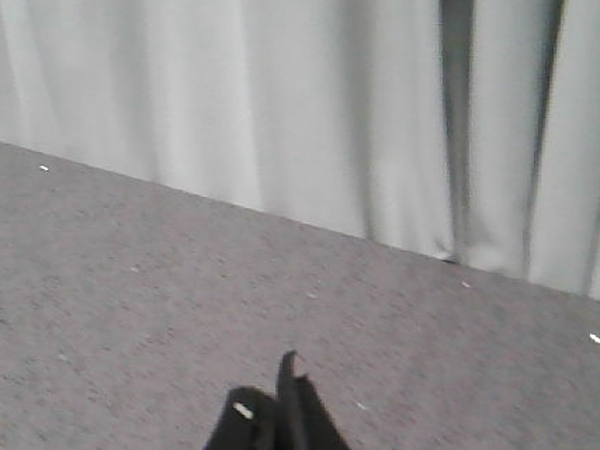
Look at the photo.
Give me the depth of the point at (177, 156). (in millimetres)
732 mm
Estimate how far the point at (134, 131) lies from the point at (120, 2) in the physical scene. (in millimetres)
134 mm
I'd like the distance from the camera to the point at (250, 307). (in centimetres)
57.9 cm
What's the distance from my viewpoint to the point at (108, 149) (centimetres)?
76.5 cm
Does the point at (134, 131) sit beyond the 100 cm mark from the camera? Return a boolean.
false
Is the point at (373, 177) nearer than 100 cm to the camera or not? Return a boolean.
true
